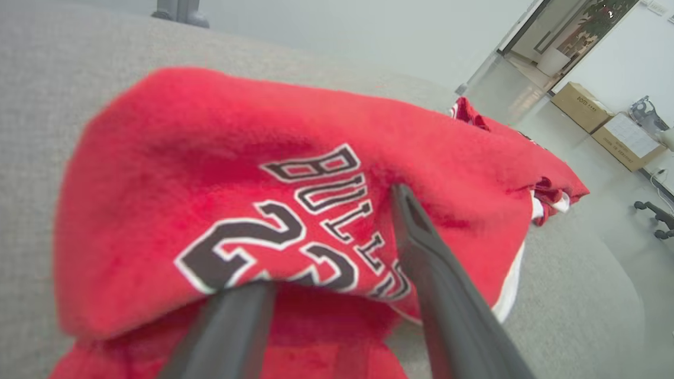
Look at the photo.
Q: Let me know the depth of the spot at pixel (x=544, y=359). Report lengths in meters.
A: about 0.197 meters
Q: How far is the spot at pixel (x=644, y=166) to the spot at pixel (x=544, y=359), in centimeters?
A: about 384.3 centimeters
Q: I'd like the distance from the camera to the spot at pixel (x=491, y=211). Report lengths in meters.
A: about 0.149 meters
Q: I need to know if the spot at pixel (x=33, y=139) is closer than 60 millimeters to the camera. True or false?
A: false
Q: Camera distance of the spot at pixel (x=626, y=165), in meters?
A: about 2.827 meters
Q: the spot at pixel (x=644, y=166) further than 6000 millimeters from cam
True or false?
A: false
